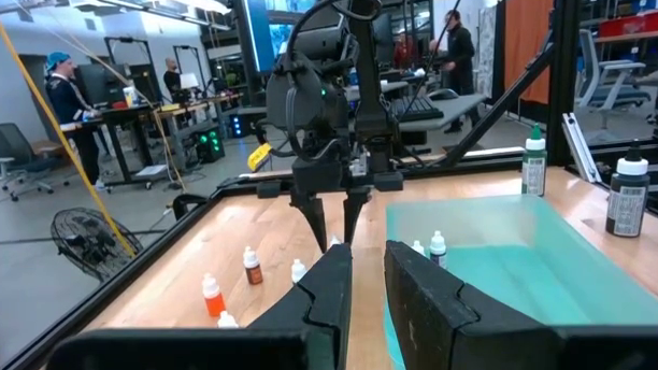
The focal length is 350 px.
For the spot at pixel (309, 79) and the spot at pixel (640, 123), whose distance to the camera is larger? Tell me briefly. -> Farther: the spot at pixel (640, 123)
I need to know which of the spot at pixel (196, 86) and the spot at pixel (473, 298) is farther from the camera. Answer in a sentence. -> That would be the spot at pixel (196, 86).
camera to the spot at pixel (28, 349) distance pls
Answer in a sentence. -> I'd estimate 35 cm.
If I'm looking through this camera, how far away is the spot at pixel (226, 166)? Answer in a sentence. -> I'd estimate 442 cm.
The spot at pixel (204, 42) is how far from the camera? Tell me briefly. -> Close to 498 cm.
